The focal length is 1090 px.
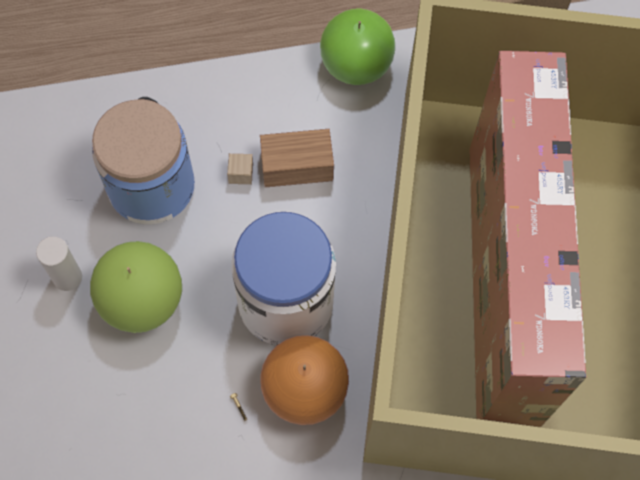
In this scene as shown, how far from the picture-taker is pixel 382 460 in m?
0.95

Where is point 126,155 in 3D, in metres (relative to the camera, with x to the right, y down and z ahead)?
(-0.171, -0.075, 0.965)

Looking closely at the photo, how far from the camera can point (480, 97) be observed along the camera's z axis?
108.5 cm

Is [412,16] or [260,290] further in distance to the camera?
[412,16]

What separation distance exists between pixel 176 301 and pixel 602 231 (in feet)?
1.35

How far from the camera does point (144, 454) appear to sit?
0.97 m

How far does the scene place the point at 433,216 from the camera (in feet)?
3.47

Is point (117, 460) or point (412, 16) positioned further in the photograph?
point (412, 16)

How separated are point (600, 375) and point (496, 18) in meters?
0.34

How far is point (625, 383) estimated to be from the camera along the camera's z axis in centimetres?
99.7

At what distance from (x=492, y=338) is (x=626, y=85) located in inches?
11.70

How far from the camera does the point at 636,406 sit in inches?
38.95

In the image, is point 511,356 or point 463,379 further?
point 463,379

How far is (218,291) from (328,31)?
27.6 cm

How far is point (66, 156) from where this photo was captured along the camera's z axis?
42.56 inches

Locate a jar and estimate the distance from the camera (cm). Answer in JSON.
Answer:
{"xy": [143, 161], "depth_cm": 96.3}

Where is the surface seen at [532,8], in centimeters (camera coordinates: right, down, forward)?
(18.5, -20.1, 95.0)

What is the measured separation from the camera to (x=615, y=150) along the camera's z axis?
42.75 inches
